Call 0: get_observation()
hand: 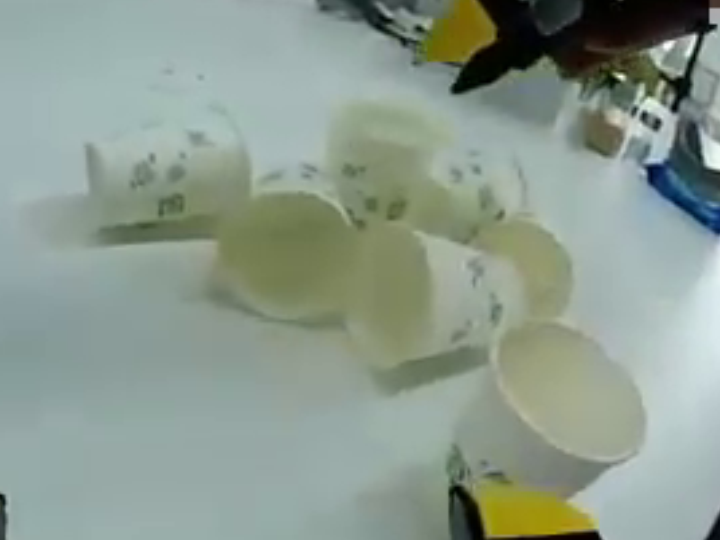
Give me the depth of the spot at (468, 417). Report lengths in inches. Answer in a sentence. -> It's roughly 8.3 in from the lens.
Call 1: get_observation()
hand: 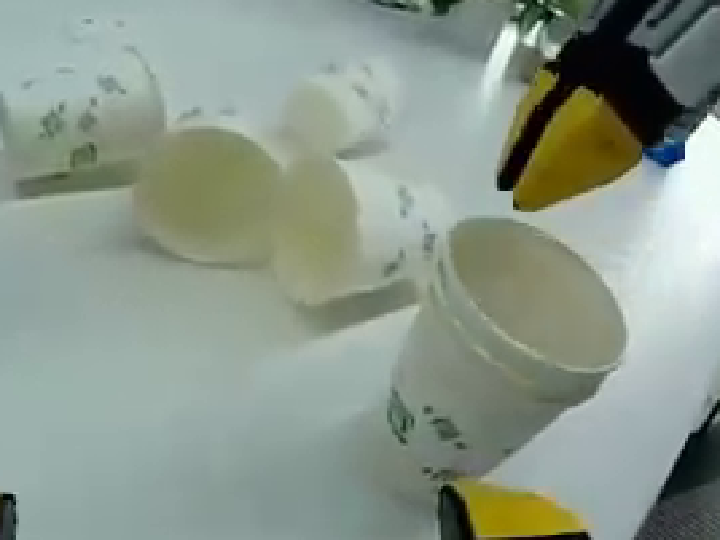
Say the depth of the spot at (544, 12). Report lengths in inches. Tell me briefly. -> Somewhere near 31.6 in.
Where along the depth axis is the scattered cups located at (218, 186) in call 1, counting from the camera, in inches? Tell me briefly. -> Roughly 10.4 in from the viewpoint.
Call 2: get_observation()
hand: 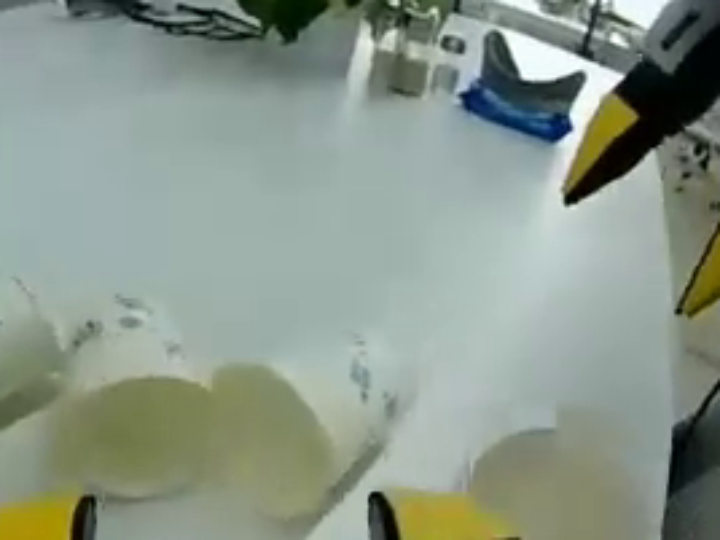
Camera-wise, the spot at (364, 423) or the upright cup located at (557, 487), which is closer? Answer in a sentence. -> It looks like the spot at (364, 423) is nearer.
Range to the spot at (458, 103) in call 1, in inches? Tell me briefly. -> Maybe 24.7 in.
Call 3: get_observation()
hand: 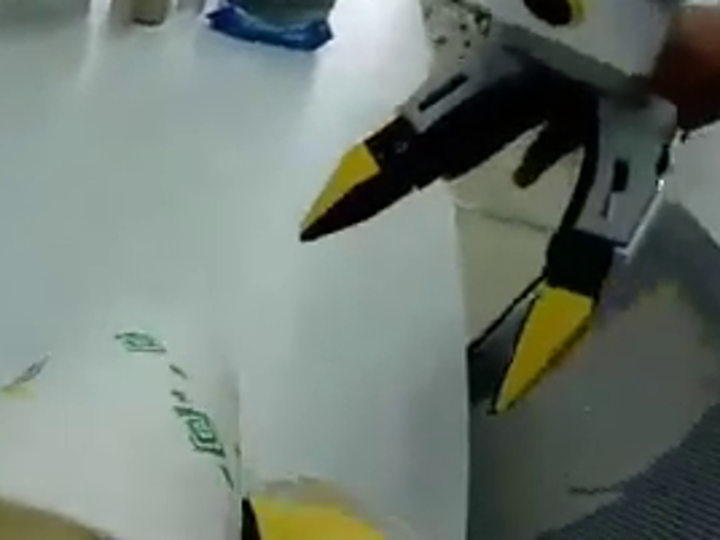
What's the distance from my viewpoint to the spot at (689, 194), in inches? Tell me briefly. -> Estimated at 100.1 in.
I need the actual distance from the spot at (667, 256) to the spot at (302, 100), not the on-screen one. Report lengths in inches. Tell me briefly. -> Just about 17.4 in.
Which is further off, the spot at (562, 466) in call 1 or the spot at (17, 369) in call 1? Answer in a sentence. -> The farther one is the spot at (562, 466) in call 1.
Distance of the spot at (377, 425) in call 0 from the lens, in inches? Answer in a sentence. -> It's about 10.6 in away.
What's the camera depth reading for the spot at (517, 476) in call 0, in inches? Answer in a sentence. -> Its depth is about 7.4 in.
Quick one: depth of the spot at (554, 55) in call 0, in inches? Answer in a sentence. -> It's about 12.2 in away.
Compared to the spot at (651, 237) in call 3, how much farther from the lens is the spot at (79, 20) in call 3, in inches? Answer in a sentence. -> The spot at (79, 20) in call 3 is 12.1 in farther back.
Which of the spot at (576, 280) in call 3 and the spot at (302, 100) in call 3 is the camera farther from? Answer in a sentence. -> The spot at (302, 100) in call 3 sits farther back.
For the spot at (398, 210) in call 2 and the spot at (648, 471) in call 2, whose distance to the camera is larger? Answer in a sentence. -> I think the spot at (398, 210) in call 2.
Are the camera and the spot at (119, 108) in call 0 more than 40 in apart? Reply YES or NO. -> NO
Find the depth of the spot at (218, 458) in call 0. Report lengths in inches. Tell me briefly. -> Roughly 8.9 in.
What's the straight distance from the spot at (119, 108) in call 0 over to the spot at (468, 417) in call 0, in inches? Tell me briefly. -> ~15.9 in
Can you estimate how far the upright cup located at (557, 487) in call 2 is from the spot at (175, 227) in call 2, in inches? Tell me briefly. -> Around 12.5 in.
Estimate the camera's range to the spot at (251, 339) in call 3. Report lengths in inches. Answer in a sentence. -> The spot at (251, 339) in call 3 sits about 13.6 in away.
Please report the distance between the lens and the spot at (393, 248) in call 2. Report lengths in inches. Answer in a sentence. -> I'd estimate 17.9 in.
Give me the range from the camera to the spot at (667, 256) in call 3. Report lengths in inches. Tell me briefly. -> About 13.0 in.
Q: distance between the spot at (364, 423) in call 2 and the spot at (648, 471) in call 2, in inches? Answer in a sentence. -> I'd say 8.5 in.
